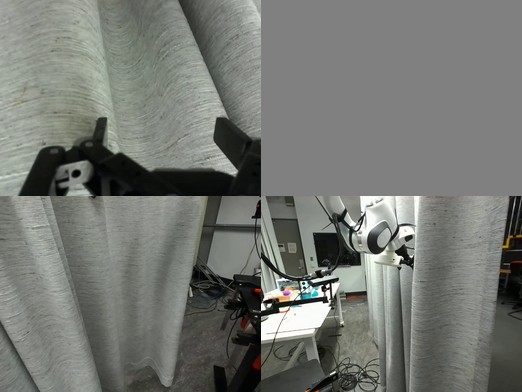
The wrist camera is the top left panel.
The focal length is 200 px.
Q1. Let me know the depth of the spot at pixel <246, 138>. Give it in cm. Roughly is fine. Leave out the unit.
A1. 13

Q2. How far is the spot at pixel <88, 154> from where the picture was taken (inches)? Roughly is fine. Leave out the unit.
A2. 4

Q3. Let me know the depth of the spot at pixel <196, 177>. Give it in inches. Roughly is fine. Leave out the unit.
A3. 4

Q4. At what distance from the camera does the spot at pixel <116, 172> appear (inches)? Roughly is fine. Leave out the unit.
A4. 3

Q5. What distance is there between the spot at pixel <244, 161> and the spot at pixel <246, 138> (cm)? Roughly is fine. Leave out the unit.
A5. 4

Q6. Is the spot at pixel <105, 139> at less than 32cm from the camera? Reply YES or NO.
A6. YES

